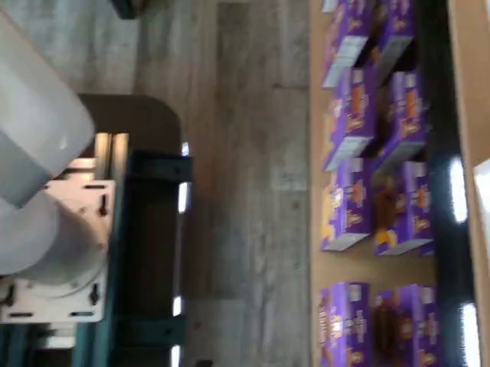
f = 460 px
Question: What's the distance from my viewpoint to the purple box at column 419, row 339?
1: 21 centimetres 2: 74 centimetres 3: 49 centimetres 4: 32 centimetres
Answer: 2

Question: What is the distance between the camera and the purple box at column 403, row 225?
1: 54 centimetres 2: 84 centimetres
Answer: 2

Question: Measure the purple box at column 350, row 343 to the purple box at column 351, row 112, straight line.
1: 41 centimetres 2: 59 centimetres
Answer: 1

